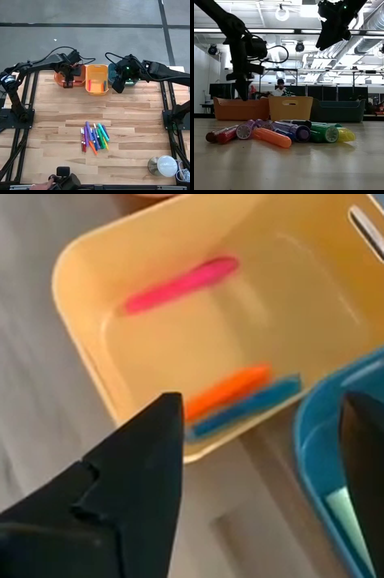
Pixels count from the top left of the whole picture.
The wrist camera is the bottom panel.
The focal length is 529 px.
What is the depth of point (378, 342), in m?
0.359
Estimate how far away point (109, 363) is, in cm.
35.4
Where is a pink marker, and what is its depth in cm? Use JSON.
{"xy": [180, 287], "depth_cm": 37.5}
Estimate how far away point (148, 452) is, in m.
0.077
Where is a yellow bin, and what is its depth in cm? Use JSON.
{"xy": [94, 308], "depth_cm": 35.0}
